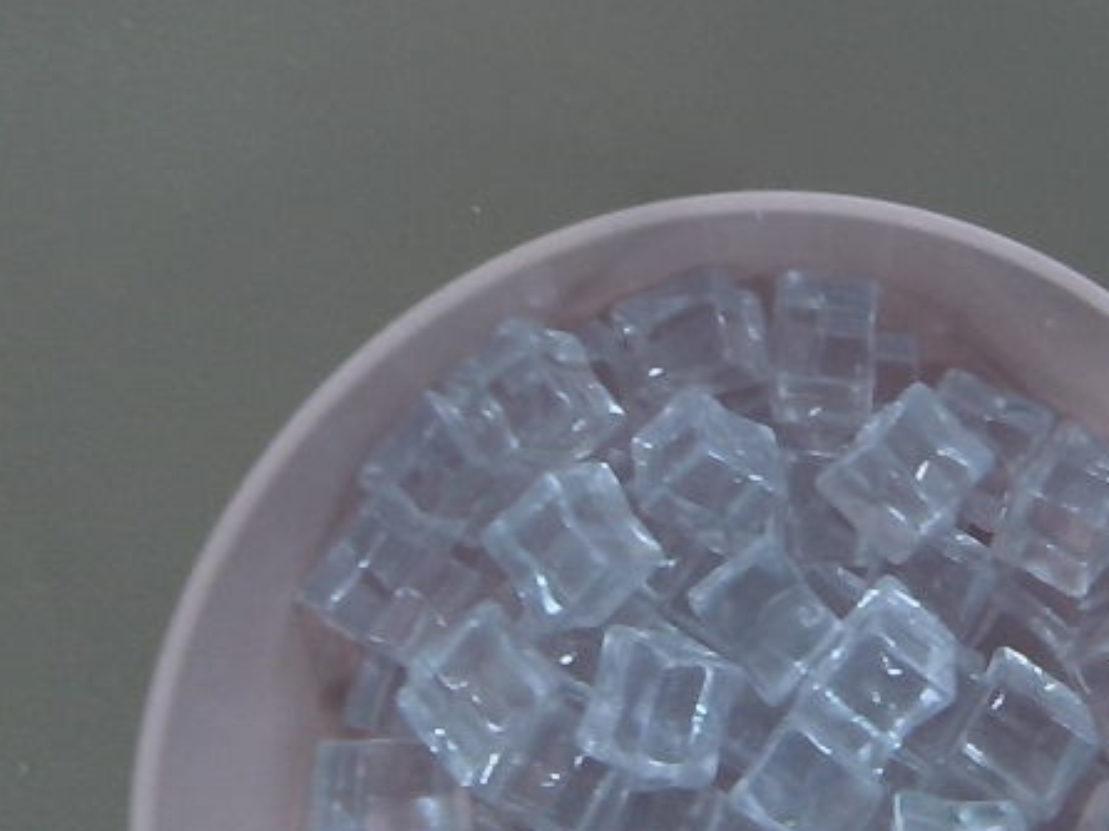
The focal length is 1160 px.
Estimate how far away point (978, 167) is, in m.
0.290
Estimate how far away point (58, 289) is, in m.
0.280
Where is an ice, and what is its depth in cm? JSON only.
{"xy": [903, 481], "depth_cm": 22.3}
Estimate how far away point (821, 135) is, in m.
0.290
